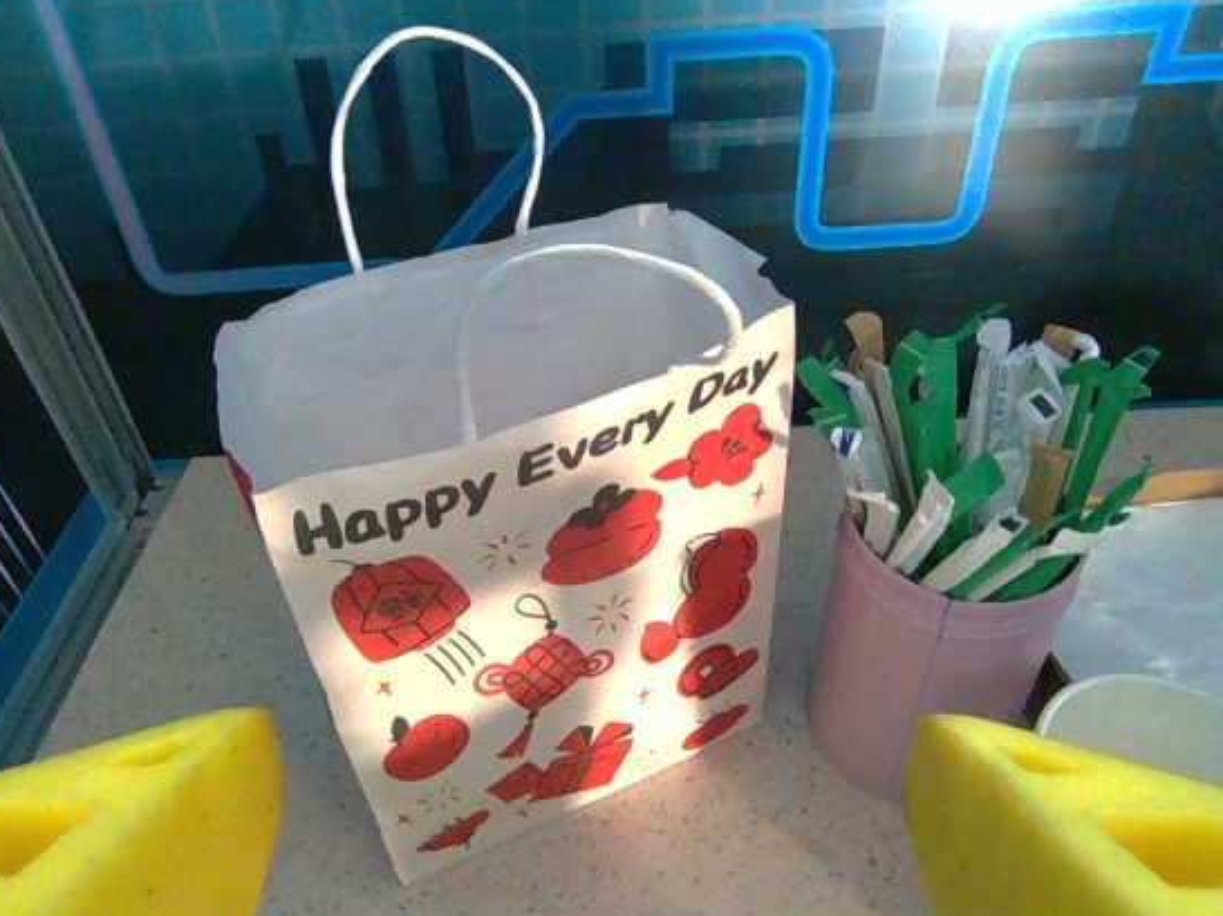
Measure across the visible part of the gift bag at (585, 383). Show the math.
Real size ≈ 20.0 cm
Endpoints: (256, 515), (789, 303)
Size in the image = √((789 − 256)² + (515 − 303)²) = 574 px
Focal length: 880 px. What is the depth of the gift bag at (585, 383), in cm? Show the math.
Distance = focal length × real size ÷ size in the image = 880 × 20.0 ÷ 574 = 30.7 cm
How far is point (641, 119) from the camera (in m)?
0.571
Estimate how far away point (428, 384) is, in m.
0.388
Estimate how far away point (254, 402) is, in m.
0.330
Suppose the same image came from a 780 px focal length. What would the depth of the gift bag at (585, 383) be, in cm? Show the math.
Distance = focal length × real size ÷ size in the image = 780 × 20.0 ÷ 574 = 27.2 cm
